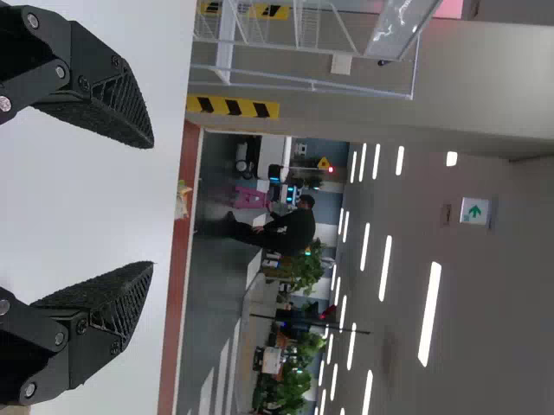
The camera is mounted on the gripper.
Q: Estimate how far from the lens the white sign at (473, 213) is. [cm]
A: 299.6 centimeters, roughly.
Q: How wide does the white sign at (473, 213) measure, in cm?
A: 23.0 centimeters wide.
